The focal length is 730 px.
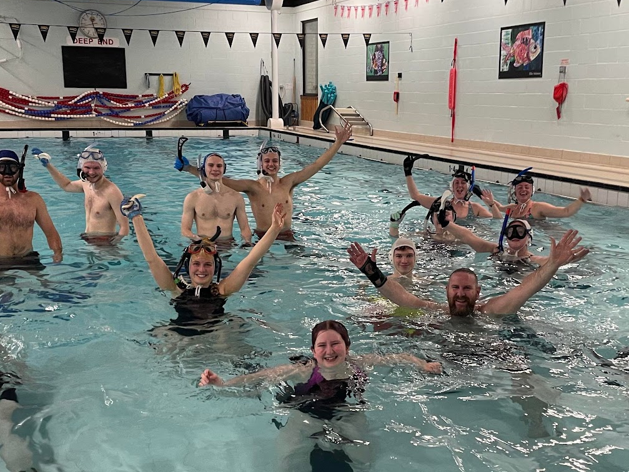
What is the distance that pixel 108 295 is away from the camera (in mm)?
6076

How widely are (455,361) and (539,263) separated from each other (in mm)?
2580

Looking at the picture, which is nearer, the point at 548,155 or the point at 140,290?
the point at 140,290

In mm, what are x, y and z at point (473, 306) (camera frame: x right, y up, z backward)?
(1089, -482, -4933)

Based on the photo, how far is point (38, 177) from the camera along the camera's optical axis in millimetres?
13528

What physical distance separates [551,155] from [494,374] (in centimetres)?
984

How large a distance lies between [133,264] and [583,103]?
8.74 m

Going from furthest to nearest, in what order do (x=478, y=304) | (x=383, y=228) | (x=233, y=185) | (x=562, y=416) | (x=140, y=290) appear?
(x=383, y=228) > (x=233, y=185) > (x=140, y=290) > (x=478, y=304) > (x=562, y=416)

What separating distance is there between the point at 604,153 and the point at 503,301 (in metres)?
8.35

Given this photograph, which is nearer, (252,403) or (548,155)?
(252,403)

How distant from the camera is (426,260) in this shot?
717 cm

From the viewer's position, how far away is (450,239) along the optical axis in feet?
25.1

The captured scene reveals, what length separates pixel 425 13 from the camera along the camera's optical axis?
17.6 metres

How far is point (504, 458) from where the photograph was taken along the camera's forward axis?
11.3 ft

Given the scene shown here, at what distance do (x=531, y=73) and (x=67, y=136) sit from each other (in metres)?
13.4

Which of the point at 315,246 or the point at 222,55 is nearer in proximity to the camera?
the point at 315,246

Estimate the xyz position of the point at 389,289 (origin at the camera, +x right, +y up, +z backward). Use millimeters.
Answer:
(488, -349, -4721)

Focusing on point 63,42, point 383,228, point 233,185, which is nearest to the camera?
point 233,185

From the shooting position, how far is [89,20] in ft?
77.3

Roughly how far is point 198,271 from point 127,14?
21.0 meters

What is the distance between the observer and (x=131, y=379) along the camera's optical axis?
14.5 feet

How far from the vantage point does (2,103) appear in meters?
23.0

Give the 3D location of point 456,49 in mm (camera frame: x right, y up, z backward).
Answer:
(3161, 4134, -16321)
